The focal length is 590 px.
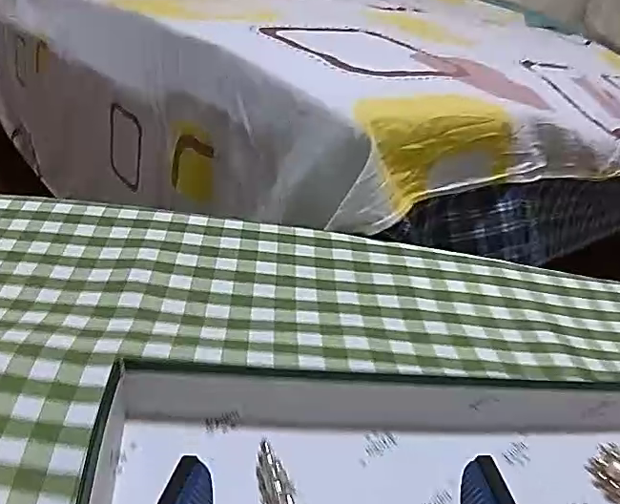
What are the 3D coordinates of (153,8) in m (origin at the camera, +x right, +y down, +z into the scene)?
(-0.222, -0.349, 0.765)

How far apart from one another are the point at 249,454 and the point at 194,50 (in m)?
0.51

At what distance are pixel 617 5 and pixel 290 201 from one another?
1.51 meters

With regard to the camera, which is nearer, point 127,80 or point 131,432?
point 131,432

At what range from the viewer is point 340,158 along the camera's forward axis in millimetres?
488

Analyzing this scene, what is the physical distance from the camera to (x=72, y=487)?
225 millimetres

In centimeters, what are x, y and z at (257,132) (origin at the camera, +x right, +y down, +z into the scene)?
(-5.1, -11.7, 56.3)

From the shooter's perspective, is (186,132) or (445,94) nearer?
(445,94)

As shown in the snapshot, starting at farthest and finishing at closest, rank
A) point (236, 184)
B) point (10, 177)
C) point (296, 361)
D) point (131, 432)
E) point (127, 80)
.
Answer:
point (10, 177) > point (127, 80) > point (236, 184) > point (296, 361) > point (131, 432)

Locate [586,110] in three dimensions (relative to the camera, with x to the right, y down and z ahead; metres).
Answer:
(0.452, -0.247, 0.886)

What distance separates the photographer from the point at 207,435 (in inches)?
10.26

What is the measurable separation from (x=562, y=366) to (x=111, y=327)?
0.957ft

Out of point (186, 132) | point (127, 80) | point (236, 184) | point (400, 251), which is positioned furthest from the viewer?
point (127, 80)

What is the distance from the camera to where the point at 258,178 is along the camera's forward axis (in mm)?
570

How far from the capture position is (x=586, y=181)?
79.4 cm

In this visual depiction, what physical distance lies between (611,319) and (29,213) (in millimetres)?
484

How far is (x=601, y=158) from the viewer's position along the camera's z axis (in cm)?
79.0

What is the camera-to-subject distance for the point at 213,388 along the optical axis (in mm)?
260

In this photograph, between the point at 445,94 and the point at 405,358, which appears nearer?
the point at 405,358

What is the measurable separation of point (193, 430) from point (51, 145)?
0.92 m

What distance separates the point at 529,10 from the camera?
1.67 m

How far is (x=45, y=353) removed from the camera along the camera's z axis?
0.966 feet

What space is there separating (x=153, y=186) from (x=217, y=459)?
54.2cm
